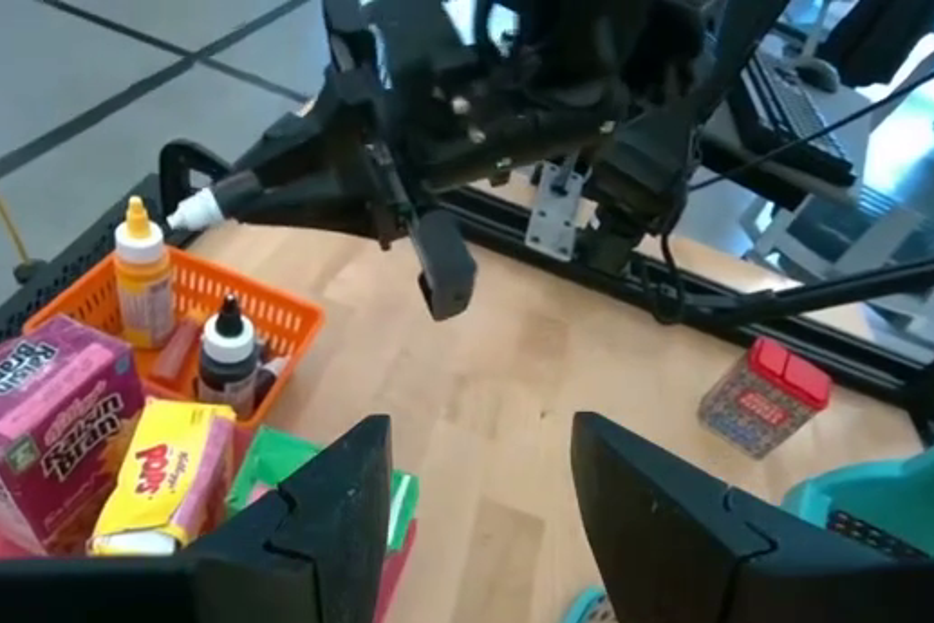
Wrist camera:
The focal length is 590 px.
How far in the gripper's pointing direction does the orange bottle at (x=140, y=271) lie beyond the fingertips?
0.259 meters
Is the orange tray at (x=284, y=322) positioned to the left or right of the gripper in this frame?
left
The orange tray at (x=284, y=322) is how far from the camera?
0.419 meters
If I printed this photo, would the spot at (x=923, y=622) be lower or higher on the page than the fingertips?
lower
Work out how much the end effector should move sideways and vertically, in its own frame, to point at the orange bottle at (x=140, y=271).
0.189 meters to the left and 0.034 meters down
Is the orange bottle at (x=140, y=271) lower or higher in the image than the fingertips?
higher
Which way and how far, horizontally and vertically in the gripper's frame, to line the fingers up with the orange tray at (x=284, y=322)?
0.111 meters to the left and 0.082 meters down
